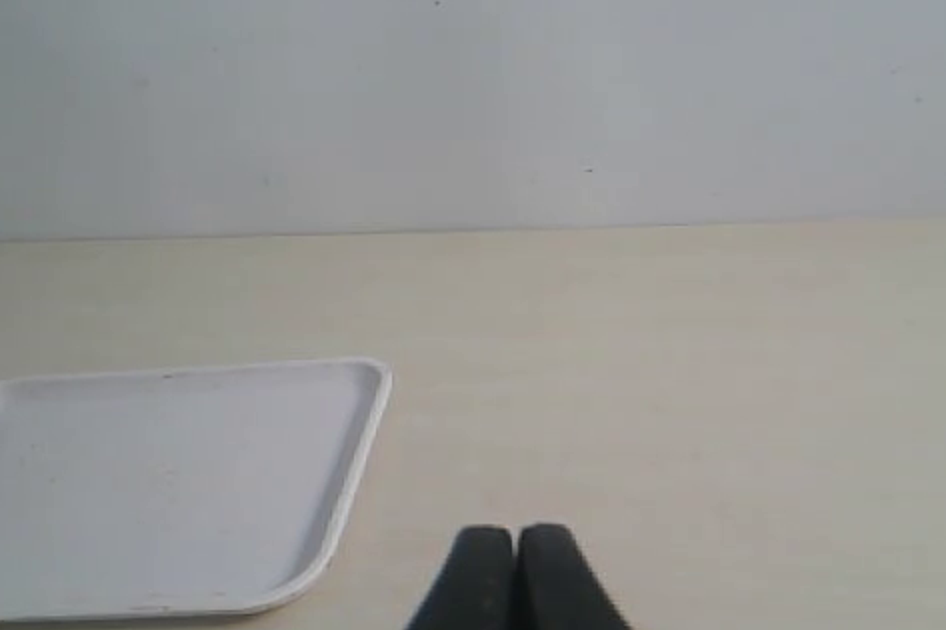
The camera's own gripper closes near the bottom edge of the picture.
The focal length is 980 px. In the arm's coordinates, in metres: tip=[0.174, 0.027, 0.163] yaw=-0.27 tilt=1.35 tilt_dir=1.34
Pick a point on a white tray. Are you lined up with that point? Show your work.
White tray: pixel (155, 493)
Spot straight below the gripper: below the image
Offset right in the image ~ -0.200 m
Offset up in the image ~ 0.274 m
Image right, in the arm's axes = (cos(yaw), sin(yaw)) = (cos(-0.27), sin(-0.27)) = (0.964, -0.267)
Image up, in the arm's axes = (-sin(yaw), cos(yaw)) = (0.267, 0.964)
Move = offset right * image right + offset up * image up = -0.200 * (0.964, -0.267) + 0.274 * (0.267, 0.964) = (-0.120, 0.318) m
Goal = tip + move = (0.174, 0.027) + (-0.120, 0.318) = (0.054, 0.345) m
Length of the move = sqrt((-0.120)**2 + 0.318**2) = 0.340 m
Lined up (within 0.02 m)? 0.340 >= 0.02, so no
